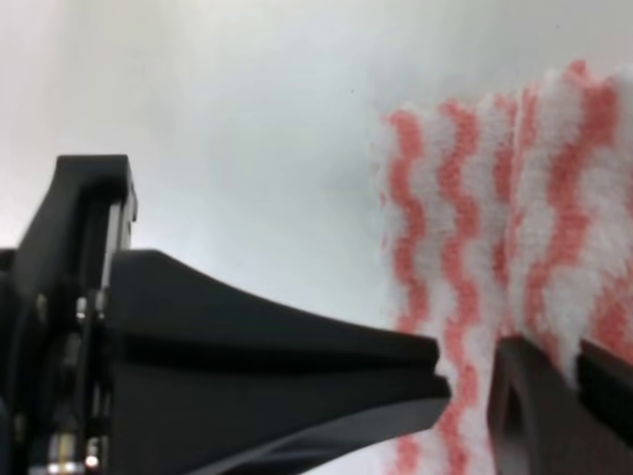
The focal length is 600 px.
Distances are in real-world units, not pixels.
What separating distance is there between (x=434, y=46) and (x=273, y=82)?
0.057 m

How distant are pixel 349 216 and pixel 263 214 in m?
0.035

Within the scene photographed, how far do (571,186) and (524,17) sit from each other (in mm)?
68

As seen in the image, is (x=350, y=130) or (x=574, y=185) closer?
(x=574, y=185)

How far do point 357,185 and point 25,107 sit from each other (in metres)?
0.177

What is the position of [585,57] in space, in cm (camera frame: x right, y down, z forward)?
(7.0, -5.0, 15.3)

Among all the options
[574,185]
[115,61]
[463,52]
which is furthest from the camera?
[115,61]

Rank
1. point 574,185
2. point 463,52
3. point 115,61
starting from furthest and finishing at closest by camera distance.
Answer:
1. point 115,61
2. point 463,52
3. point 574,185

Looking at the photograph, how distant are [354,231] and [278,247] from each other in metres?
0.031

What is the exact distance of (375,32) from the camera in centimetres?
18.4

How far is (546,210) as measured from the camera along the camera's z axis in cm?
11.6

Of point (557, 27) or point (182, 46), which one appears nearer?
point (557, 27)

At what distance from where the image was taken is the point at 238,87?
0.213 meters

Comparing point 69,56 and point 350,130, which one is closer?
point 350,130

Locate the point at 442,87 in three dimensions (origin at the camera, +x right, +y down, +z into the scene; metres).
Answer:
(0.039, -0.048, 0.173)

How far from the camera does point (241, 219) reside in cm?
21.4

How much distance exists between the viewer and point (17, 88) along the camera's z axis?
11.06 inches

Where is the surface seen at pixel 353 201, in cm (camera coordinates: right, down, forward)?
(1.5, -1.7, 18.8)

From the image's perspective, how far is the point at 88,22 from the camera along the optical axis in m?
0.257

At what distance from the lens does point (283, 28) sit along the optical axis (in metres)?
0.202

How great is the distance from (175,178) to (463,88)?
113mm

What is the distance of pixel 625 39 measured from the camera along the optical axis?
14.8 cm

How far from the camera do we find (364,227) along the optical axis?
7.31 inches
